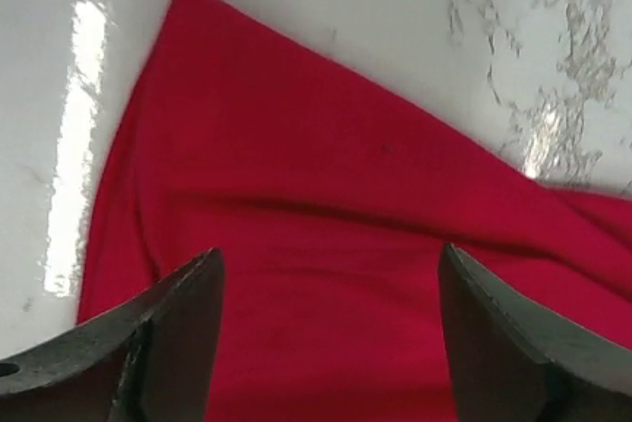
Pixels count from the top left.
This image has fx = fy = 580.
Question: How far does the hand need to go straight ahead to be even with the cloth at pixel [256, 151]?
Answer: Approx. 2.9 in

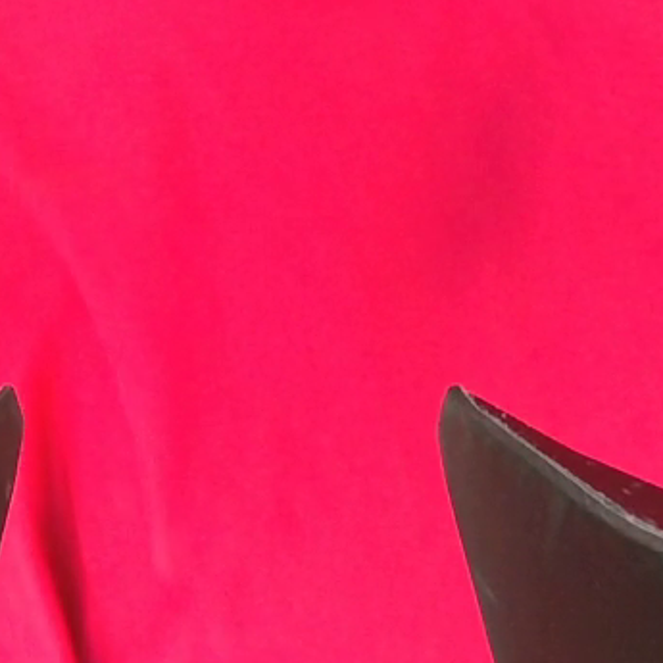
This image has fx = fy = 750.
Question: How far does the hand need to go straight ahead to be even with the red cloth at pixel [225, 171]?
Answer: Approx. 4.9 in

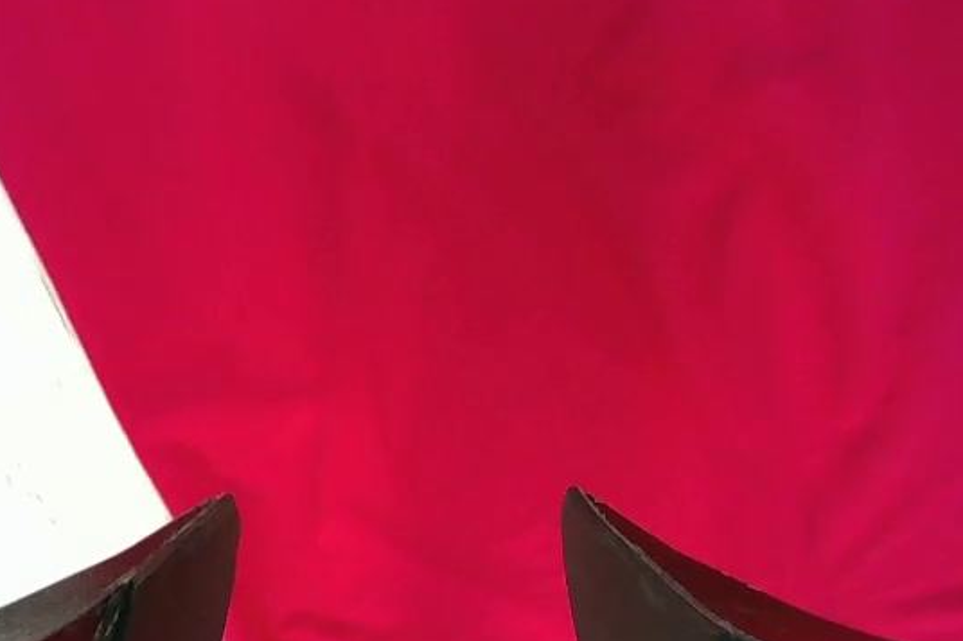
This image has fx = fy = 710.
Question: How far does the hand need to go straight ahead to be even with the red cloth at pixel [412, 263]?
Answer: Approx. 5.7 in

